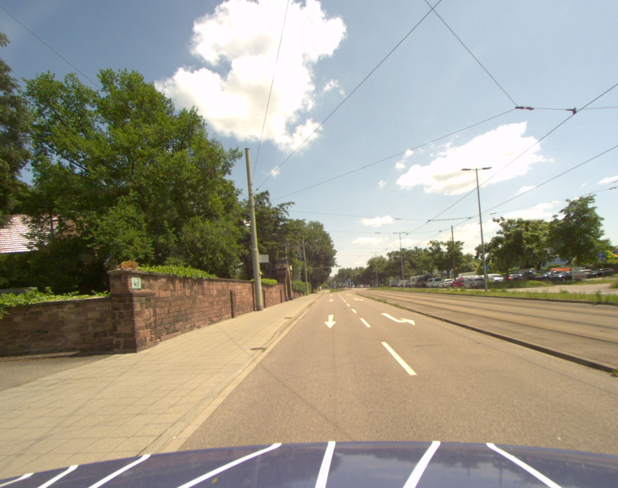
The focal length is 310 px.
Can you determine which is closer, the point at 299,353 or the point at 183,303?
the point at 299,353

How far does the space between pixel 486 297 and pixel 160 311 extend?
2089cm

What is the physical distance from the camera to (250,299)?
19129 mm

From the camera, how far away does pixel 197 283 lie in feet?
39.7

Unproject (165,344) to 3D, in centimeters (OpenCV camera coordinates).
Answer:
(-430, 307, 937)

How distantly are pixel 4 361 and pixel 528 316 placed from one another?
1636cm

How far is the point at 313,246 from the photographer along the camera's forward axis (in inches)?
2788

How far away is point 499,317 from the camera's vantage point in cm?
1099

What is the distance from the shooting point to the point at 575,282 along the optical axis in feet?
102

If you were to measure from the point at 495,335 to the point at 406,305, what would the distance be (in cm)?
1220

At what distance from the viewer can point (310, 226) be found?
76.0 meters

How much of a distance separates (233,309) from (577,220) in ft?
132

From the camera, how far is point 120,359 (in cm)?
769

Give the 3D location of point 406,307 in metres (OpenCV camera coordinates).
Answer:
(6.13, 3.89, 18.37)

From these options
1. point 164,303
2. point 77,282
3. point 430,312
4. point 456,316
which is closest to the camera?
point 164,303

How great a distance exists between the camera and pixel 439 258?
57.5m

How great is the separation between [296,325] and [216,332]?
328 cm

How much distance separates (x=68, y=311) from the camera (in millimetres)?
8375

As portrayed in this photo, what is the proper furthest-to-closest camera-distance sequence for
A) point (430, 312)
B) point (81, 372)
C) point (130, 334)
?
1. point (430, 312)
2. point (130, 334)
3. point (81, 372)

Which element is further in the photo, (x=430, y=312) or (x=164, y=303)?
(x=430, y=312)

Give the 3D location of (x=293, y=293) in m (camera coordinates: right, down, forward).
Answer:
(-1.75, 6.41, 39.39)

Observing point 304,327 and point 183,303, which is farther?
point 304,327

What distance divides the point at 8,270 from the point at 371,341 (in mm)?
34526
